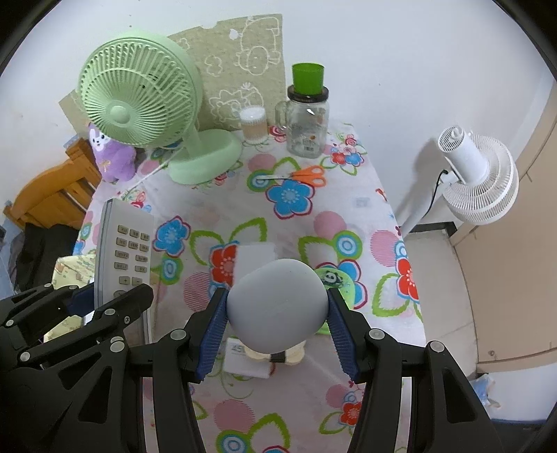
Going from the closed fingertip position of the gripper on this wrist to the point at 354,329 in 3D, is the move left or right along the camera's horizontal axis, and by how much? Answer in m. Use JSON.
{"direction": "right", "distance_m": 0.030}

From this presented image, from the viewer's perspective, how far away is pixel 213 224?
35.2cm

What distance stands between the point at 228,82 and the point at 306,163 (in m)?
0.26

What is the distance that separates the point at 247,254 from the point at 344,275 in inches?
5.41

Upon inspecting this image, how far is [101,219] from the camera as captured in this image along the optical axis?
0.11 m

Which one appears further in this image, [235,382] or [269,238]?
[269,238]

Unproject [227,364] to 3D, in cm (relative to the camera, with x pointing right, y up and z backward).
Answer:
(-6.0, -15.4, -22.6)

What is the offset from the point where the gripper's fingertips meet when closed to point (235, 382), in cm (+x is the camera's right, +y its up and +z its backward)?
(-5.6, -15.4, -10.6)

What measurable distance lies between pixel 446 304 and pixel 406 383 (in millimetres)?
1077

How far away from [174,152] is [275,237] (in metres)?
0.36

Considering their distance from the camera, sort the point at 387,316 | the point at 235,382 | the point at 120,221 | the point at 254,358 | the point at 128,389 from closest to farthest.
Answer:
the point at 128,389
the point at 120,221
the point at 254,358
the point at 235,382
the point at 387,316

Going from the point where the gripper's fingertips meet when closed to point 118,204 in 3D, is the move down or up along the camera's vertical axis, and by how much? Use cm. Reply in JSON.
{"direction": "up", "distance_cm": 6.0}

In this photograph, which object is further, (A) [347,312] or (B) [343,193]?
(B) [343,193]

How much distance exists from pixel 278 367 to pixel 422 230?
4.093ft

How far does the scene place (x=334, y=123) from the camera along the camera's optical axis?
469 millimetres

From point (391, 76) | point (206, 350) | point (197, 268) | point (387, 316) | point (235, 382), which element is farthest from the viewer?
point (391, 76)

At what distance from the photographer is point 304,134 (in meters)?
0.35

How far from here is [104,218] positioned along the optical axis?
112 millimetres

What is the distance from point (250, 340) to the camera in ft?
0.34

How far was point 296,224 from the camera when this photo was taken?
339 mm

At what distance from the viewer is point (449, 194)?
465 millimetres

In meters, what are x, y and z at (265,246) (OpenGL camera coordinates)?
(-0.015, -0.010, -0.294)

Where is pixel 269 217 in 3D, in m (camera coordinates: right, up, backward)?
(-0.012, 0.034, -0.349)

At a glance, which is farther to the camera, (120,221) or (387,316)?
(387,316)

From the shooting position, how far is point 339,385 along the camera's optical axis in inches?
8.79

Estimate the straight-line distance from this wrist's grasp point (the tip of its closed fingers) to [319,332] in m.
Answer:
0.16

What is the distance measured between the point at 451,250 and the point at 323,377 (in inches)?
52.16
